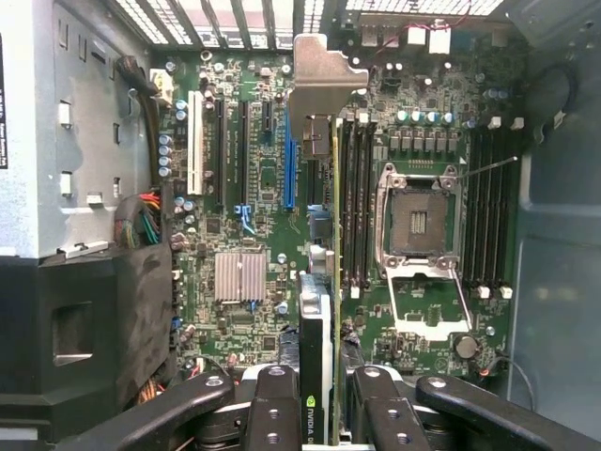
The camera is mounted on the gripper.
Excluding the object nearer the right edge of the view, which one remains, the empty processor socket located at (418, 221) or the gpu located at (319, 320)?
The gpu.

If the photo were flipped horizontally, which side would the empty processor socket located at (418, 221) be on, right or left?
Left.

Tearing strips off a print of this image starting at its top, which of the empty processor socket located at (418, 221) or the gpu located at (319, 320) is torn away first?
The empty processor socket.

